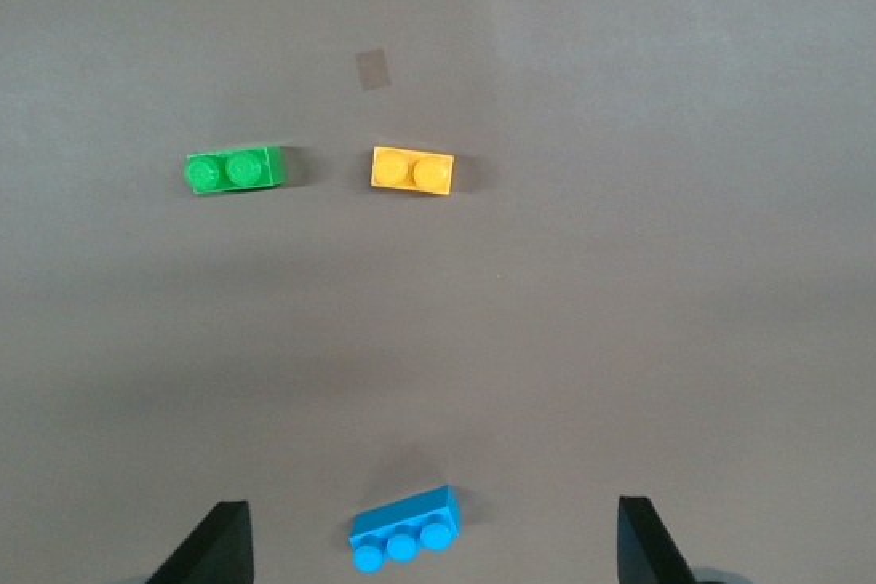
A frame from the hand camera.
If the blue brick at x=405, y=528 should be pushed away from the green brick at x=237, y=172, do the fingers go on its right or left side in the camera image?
left
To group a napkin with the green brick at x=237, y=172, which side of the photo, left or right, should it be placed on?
left
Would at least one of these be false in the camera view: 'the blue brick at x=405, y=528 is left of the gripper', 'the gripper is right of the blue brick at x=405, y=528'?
no
